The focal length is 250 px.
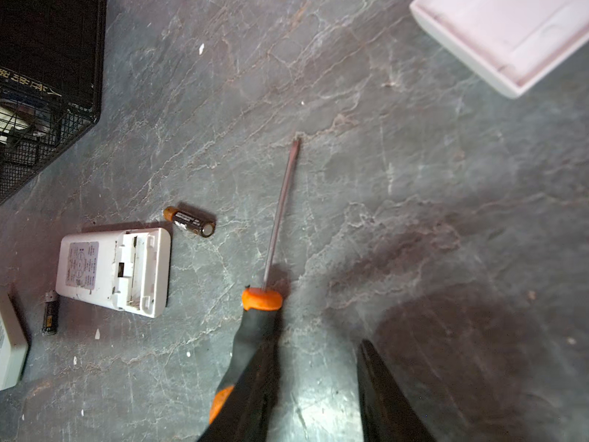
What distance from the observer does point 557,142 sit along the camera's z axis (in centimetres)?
7.4

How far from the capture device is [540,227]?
75 mm

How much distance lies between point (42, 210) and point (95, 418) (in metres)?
0.273

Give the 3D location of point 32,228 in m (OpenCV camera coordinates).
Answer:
(-0.358, 0.010, 0.366)

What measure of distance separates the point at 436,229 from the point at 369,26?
95mm

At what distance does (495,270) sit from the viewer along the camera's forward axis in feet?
0.266

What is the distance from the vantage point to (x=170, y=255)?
18.4cm

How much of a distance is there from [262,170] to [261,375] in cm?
9.7

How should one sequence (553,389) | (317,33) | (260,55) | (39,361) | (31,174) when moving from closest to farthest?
(553,389), (317,33), (260,55), (39,361), (31,174)

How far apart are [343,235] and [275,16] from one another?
0.133m

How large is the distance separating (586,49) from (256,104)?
0.466ft

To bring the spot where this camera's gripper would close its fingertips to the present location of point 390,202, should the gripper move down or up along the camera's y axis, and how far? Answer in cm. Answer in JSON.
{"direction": "up", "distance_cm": 5.5}

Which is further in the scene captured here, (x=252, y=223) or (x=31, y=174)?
(x=31, y=174)

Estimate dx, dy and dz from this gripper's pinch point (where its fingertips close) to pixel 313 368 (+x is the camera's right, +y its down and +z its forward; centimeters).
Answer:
(0.4, 1.5, 2.0)

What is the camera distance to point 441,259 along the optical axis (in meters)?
0.090

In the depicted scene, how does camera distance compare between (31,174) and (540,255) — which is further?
(31,174)

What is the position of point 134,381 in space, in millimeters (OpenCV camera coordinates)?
(-116, 110, 193)

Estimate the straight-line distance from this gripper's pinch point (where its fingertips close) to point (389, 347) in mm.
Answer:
33

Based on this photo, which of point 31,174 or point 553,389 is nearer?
point 553,389

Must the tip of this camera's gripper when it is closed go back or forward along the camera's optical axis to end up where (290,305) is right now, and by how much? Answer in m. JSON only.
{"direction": "forward", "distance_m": 0.030}

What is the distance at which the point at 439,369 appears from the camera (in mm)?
88

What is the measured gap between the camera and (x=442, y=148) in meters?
0.093

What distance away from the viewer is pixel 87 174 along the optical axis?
28.3 cm

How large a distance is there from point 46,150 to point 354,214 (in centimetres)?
45.0

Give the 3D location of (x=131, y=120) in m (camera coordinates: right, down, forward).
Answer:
(-0.150, -0.087, 0.240)

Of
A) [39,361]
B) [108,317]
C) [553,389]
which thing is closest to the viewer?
[553,389]

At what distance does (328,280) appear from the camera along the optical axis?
0.377ft
